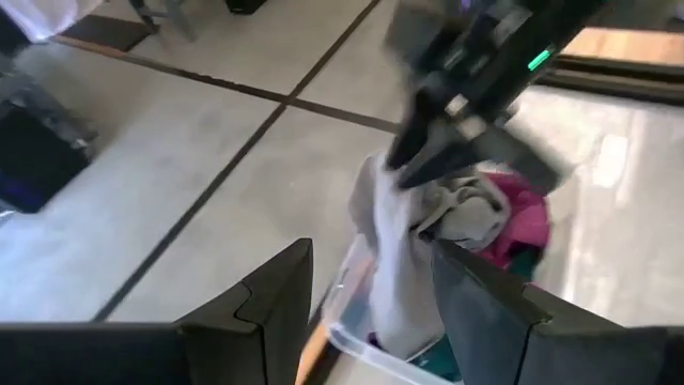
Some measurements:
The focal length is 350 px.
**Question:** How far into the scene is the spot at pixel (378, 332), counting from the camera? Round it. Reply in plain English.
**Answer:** Around 30 centimeters.

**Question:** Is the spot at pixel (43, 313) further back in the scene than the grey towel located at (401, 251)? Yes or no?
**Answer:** Yes.

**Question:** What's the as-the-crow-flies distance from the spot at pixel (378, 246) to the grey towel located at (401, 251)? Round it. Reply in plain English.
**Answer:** Roughly 4 centimeters.

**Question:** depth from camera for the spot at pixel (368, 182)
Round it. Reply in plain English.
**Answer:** Estimated at 34 centimeters.

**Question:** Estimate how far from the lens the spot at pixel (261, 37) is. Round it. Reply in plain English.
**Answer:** Looks like 284 centimeters.

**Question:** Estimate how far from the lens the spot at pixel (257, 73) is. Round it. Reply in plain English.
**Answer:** Approximately 255 centimeters.

